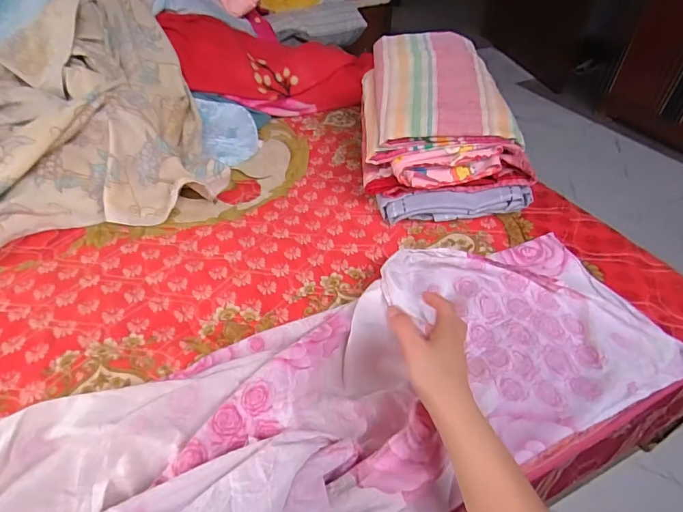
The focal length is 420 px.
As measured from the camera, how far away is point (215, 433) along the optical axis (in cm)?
47.0

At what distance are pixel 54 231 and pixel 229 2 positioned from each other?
95.5 cm

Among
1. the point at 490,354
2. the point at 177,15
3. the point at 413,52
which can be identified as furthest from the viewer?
the point at 177,15

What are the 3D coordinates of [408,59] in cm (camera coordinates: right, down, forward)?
(14.0, -41.4, 87.9)

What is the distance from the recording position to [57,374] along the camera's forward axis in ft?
1.863

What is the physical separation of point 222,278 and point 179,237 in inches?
6.33

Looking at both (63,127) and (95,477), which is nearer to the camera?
(95,477)

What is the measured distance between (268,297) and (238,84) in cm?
76.8

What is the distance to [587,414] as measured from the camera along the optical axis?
1.664 ft

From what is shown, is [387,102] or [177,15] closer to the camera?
[387,102]

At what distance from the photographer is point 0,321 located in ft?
2.122

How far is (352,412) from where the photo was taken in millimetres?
490

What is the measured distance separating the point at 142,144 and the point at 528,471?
2.902 ft

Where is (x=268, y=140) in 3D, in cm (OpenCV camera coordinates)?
(-19.3, -30.8, 111.2)

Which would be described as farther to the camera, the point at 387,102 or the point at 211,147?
the point at 211,147

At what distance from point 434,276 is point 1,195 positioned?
806mm

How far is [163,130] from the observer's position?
0.953m

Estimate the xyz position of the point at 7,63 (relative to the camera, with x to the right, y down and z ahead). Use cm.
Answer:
(-69.8, -40.3, 87.3)

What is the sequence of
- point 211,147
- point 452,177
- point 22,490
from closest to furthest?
1. point 22,490
2. point 452,177
3. point 211,147

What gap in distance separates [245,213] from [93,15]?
56.4 centimetres

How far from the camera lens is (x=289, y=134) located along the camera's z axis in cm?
113.7

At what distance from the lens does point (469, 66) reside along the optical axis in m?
0.847

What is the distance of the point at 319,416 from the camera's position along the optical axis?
49.3 centimetres
